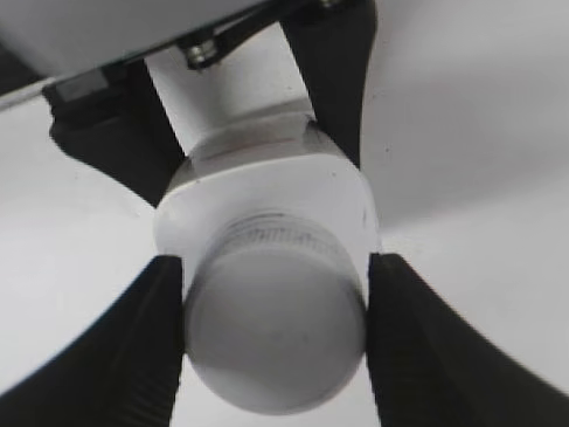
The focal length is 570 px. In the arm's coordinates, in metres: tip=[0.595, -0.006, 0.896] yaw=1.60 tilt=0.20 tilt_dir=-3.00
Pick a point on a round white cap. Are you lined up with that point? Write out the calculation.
Round white cap: pixel (271, 328)
Spot straight below the gripper: (277, 297)
Error right in the image ≈ -0.001 m
Error up in the image ≈ -0.003 m
Image right, in the arm's axes = (cos(yaw), sin(yaw)) = (cos(1.60), sin(1.60)) = (-0.029, 1.000)
Image up, in the arm's axes = (-sin(yaw), cos(yaw)) = (-1.000, -0.029)
Move = error right × image right + error up × image up = -0.001 × (-0.029, 1.000) + (-0.003) × (-1.000, -0.029) = (0.003, -0.001) m
Target = tip + move = (0.595, -0.006) + (0.003, -0.001) = (0.598, -0.007) m
Distance to move = √(0.003² + (-0.001)²) = 0.003 m
Lined up (within 0.02 m)? 0.003 < 0.02, so yes
